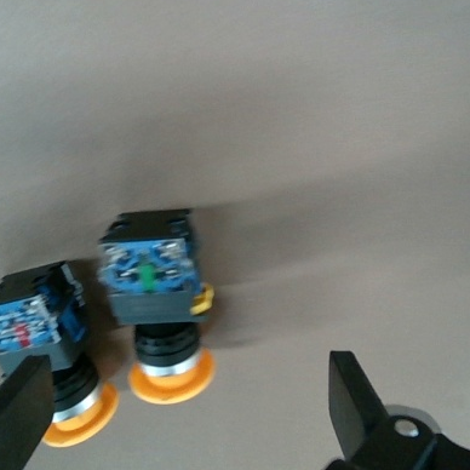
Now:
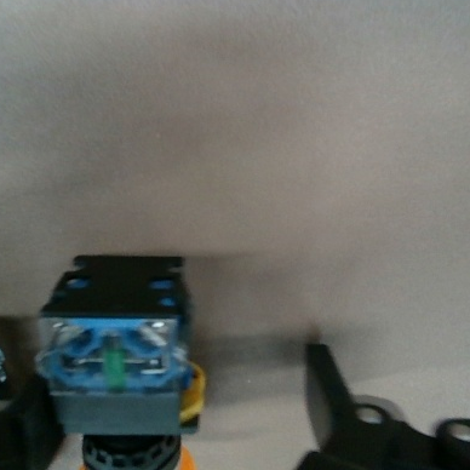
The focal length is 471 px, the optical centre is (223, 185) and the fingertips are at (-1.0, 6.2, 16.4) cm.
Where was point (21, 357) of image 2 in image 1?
[91, 288]
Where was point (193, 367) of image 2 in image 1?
[204, 283]
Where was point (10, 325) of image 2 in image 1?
[84, 266]
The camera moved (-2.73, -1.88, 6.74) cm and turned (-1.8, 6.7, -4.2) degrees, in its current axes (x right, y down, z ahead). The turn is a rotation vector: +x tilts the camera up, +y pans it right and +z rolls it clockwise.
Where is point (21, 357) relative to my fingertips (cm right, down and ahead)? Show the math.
Match in image 1: (91, 288)
Lens distortion: small
With the camera's turn undone = (91, 288) rotated by (1.8, -6.7, 4.2) degrees = (23, 264)
Disparity in y = 264 - 357 = -93 px
Pixels from centre = 264 - 185 = 79 px
Depth = (focal length * move down - pixels from centre * move ahead) / disparity = (471 * (-1.88) - 79 * 6.74) / (-93) = (-885.48 - 532.46) / (-93) = -1417.94 / (-93) = 15.2 cm
Right of the camera = (x - centre x) * depth / focal length = (21 - 223) * 15.2 / 471 = -6.5 cm
Down from the camera = (y - centre y) * depth / focal length = (357 - 185) * 15.2 / 471 = 5.6 cm
Offset = (right, down, depth) - fingertips = (-6.5, 5.6, 15.2) - (-1.0, 6.2, 16.4) = (-5.5, -0.6, -1.2) cm
Would the fingertips close on that exact spot? no
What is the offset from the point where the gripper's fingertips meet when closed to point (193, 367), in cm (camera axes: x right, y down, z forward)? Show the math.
Match in image 1: (204, 283)
Lens distortion: small
With the camera's turn undone = (204, 283) rotated by (1.8, -6.7, 4.2) degrees = (142, 265)
Disparity in y = 265 - 367 = -102 px
Pixels from centre = 265 - 185 = 80 px
Depth = (focal length * move down - pixels from centre * move ahead) / disparity = (471 * (-1.88) - 80 * 6.74) / (-102) = (-885.48 - 539.2) / (-102) = -1424.68 / (-102) = 14.0 cm
Right of the camera = (x - centre x) * depth / focal length = (193 - 223) * 14.0 / 471 = -0.9 cm
Down from the camera = (y - centre y) * depth / focal length = (367 - 185) * 14.0 / 471 = 5.4 cm
Offset = (right, down, depth) - fingertips = (-0.9, 5.4, 14.0) - (-1.0, 6.2, 16.4) = (0.1, -0.8, -2.4) cm
Would the fingertips close on that exact spot? maybe
